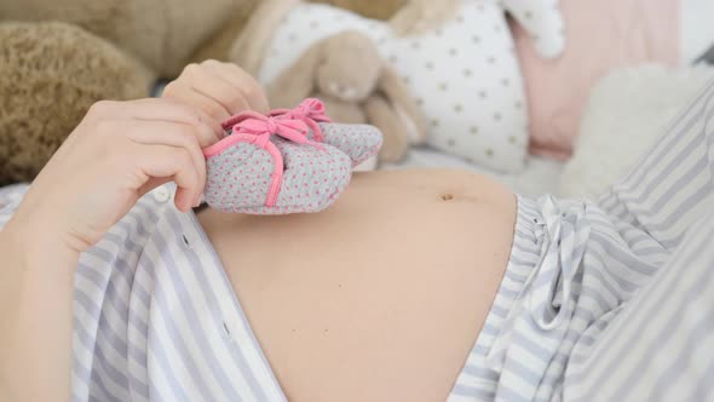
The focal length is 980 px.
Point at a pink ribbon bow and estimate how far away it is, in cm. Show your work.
Pixel: (270, 127)
Edges: (234, 124), (306, 133)
Apparent span = sqrt((306 - 234)**2 + (133 - 124)**2) = 73 px
True span ~ 4.3 cm
Depth = focal length * true span / apparent span = 980 * 4.3 / 73 = 57.7 cm
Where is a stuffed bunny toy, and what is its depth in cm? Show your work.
Pixel: (353, 90)
Edges: (299, 58), (425, 131)
Apparent span = sqrt((425 - 299)**2 + (131 - 58)**2) = 146 px
True span ~ 13.5 cm
Depth = focal length * true span / apparent span = 980 * 13.5 / 146 = 90.6 cm
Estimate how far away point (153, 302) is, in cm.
57.2
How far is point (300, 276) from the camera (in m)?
0.578
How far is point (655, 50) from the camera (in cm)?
93.2
